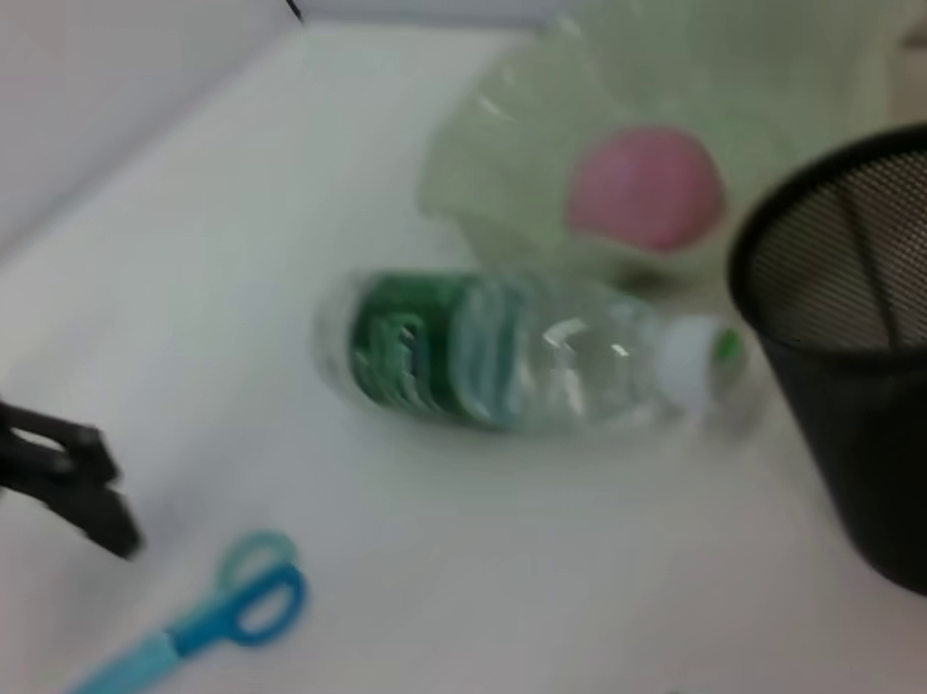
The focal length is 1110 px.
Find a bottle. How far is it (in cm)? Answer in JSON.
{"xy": [522, 353], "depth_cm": 39.2}
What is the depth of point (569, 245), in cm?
41.2
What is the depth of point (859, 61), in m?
0.463
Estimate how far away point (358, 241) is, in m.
0.606
